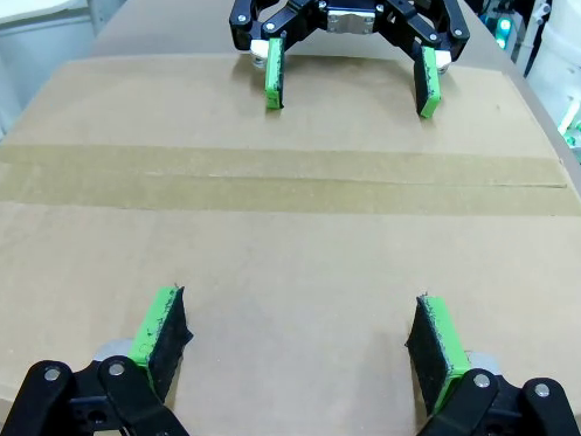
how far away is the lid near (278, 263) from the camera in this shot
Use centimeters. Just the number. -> 16.8
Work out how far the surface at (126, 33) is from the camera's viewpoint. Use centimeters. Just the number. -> 53.8
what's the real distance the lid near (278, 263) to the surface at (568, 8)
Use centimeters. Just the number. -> 60.4
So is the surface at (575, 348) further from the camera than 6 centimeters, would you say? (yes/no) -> yes
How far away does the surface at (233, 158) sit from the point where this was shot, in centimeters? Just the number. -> 20.9
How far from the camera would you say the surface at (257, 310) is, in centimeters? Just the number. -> 15.3
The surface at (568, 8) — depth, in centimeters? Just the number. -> 47.1
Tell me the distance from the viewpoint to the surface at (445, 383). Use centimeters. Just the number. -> 10.2
